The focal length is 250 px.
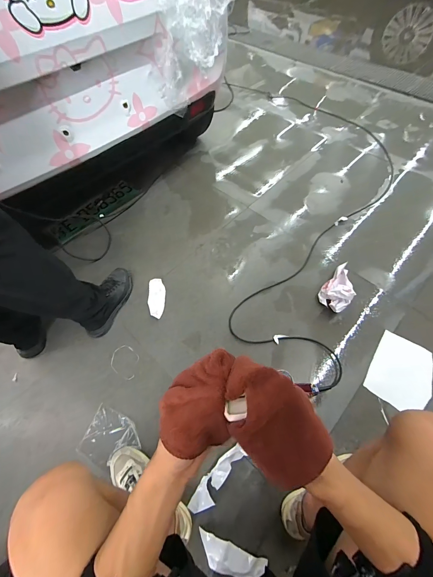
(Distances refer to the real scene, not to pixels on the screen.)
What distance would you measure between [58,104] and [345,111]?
5.650ft

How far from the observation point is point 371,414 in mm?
779

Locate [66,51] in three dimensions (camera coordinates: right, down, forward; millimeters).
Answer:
(-390, -615, 645)

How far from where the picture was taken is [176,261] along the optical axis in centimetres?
108.3

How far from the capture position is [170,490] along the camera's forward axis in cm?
28.1

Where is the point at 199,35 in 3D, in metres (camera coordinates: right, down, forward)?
(-0.055, -0.818, 0.811)

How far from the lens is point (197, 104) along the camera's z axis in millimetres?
1124

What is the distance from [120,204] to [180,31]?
0.717 metres

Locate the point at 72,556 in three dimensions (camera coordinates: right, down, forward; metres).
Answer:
(-0.162, 0.301, 0.287)

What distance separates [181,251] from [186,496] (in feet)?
2.766

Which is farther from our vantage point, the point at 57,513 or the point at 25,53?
the point at 25,53

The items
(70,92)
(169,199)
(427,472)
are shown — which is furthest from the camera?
(169,199)

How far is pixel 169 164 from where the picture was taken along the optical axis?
4.737 feet

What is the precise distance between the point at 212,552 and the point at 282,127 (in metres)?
1.981

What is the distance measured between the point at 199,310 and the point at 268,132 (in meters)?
1.288

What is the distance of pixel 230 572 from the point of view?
0.616 meters

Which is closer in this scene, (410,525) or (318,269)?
(410,525)

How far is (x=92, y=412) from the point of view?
2.651 feet

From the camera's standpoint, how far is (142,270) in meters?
1.059

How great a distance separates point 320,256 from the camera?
1.090 metres

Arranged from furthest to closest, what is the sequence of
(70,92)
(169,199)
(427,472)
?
(169,199), (70,92), (427,472)

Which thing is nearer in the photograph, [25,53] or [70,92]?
[25,53]

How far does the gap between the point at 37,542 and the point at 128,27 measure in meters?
1.102
